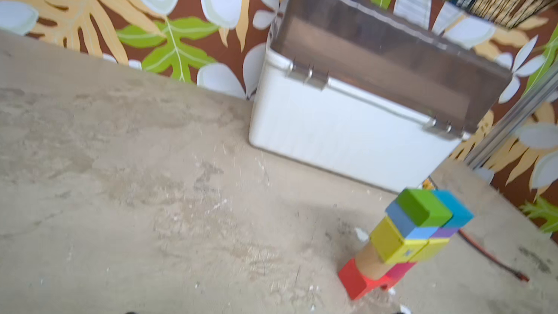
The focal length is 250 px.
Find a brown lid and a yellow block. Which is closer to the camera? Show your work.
Brown lid: at (339, 34), depth ≈ 31.0 cm
Yellow block: at (397, 250), depth ≈ 21.7 cm
Depths: 21.7 < 31.0
Closer to the camera: yellow block
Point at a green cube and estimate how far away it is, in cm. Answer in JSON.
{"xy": [429, 214], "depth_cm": 19.5}
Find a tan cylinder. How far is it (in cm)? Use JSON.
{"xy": [372, 267], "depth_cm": 24.2}
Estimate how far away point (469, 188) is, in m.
0.612
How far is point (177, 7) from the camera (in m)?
0.458
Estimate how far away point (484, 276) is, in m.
0.371
